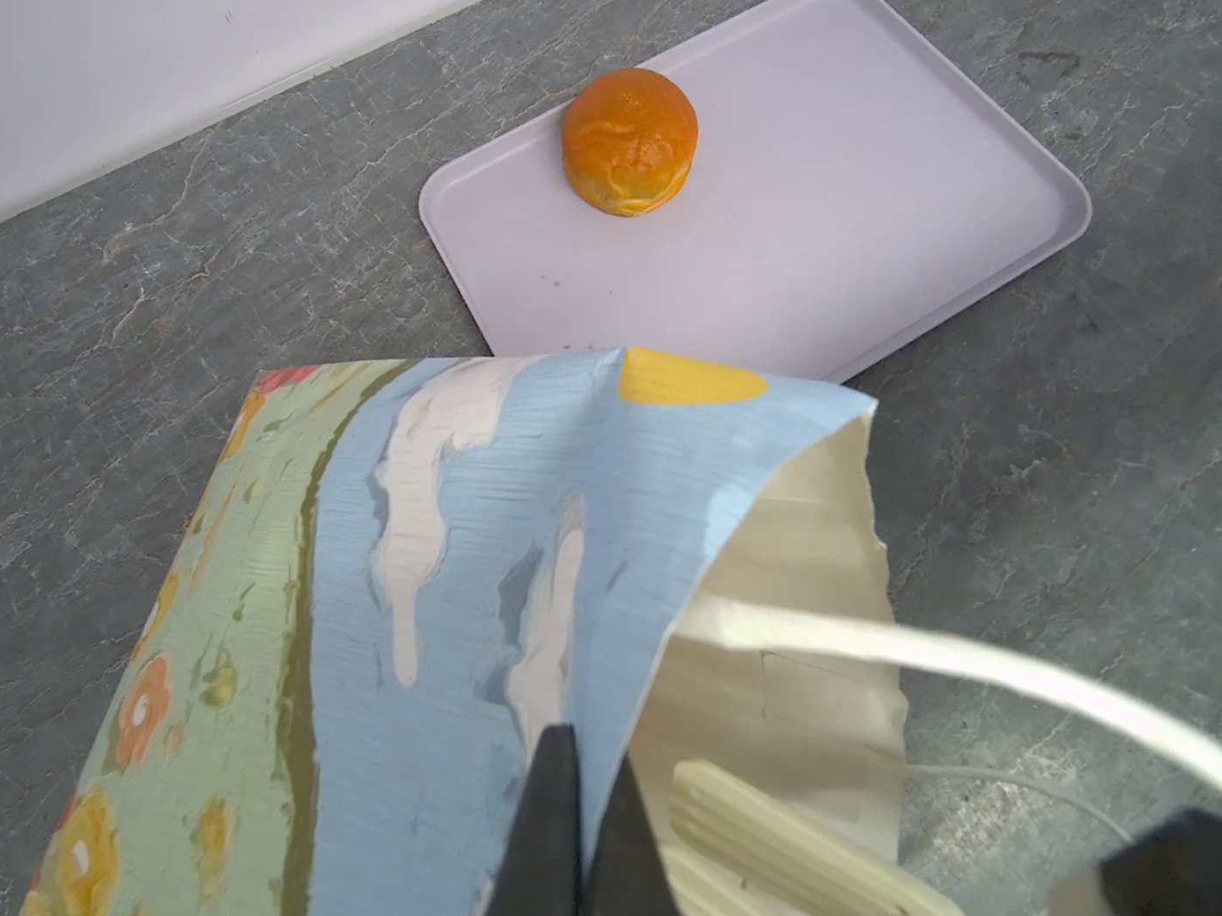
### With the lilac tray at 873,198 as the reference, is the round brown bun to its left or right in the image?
left

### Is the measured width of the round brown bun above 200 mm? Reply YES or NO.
NO

